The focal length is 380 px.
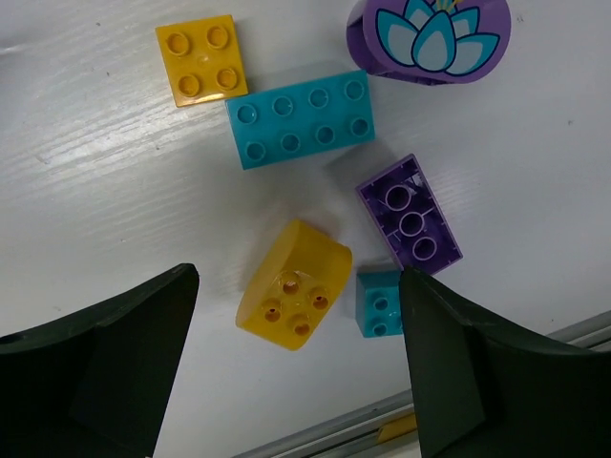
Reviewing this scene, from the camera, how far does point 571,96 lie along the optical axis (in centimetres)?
19.8

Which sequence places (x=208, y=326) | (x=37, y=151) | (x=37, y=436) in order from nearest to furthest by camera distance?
(x=37, y=436) < (x=37, y=151) < (x=208, y=326)

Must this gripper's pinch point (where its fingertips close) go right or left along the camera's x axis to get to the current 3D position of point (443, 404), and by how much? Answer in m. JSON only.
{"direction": "right", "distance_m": 0.040}

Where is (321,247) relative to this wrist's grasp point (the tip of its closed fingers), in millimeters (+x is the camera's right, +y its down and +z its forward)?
(13, -10, 28)

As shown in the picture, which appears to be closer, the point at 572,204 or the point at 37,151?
the point at 37,151

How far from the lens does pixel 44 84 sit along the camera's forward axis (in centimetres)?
16.6

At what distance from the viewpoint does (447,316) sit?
0.295ft

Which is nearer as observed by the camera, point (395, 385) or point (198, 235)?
point (198, 235)

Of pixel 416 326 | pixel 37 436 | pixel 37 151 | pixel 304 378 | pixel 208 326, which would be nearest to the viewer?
pixel 37 436

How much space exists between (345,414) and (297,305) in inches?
4.78

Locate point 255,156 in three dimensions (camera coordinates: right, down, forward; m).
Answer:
(-0.023, -0.035, 0.170)

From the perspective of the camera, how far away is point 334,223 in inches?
8.09

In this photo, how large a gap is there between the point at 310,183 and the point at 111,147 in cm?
9.9

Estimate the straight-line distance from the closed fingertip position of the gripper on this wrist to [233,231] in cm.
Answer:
6.2

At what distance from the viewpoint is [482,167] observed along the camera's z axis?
20.5cm

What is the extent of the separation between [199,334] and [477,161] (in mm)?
185

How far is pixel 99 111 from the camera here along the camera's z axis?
17.3 cm

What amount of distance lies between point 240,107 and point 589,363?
0.148 m

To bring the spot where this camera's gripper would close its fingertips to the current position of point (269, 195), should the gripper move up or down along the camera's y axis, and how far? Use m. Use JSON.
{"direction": "up", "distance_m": 0.036}

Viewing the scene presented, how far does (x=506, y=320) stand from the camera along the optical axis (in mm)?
90

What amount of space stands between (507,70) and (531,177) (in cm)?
6.2

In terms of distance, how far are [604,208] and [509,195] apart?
65 millimetres

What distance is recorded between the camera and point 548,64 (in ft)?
0.627

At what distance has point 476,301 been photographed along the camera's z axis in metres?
0.234

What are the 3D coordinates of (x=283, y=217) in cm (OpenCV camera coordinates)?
(-1.2, -0.8, 20.1)

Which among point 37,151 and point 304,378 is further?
point 304,378

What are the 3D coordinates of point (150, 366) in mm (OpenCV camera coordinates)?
(-46, 40, 111)
